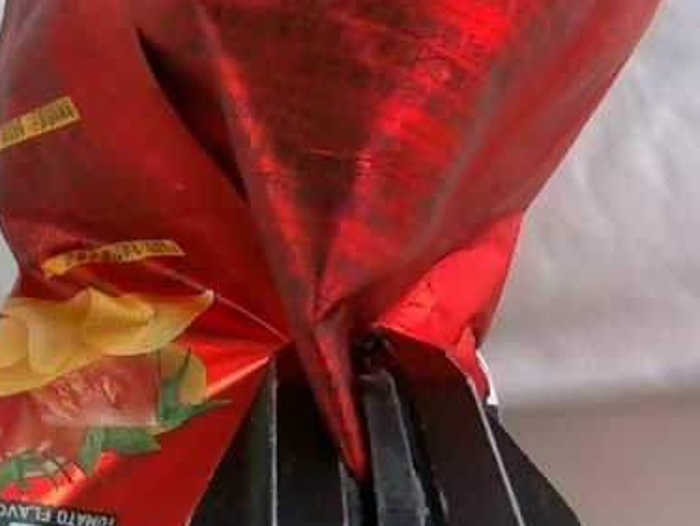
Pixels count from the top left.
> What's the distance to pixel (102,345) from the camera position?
11.6 centimetres
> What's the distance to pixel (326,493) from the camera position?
6.3 centimetres
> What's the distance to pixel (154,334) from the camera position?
11.4 centimetres
